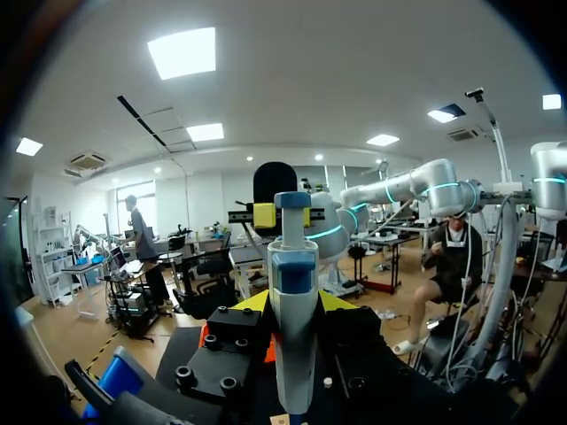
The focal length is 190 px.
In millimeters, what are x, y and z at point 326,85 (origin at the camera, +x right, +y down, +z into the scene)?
(411, -1653, 1815)

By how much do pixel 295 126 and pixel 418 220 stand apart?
277.7 cm

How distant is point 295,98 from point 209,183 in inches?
141.42

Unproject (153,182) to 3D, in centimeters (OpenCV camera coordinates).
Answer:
(-399.5, -112.1, 425.5)

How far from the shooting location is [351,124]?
9.877 ft

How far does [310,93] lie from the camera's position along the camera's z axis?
1996 millimetres

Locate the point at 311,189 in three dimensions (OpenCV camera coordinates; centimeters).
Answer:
(24.9, -41.8, 244.4)

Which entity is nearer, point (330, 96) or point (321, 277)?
point (330, 96)

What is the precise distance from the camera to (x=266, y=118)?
2.590 m

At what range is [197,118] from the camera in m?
2.143

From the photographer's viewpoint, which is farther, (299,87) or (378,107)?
(378,107)

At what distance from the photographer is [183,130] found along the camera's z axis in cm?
238.5

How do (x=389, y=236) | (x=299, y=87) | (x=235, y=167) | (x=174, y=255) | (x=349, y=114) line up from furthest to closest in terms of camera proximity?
(x=235, y=167), (x=349, y=114), (x=389, y=236), (x=174, y=255), (x=299, y=87)

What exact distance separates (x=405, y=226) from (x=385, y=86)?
2.355 metres

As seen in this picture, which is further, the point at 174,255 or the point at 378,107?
the point at 378,107

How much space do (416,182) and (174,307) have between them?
9.348 feet

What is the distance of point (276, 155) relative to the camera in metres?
4.361

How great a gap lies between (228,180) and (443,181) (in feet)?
16.875

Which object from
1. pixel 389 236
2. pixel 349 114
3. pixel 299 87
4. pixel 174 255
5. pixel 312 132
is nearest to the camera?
pixel 299 87

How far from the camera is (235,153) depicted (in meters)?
3.770

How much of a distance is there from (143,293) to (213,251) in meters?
1.666

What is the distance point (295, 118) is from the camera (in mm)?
2713

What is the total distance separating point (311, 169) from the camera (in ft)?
19.114
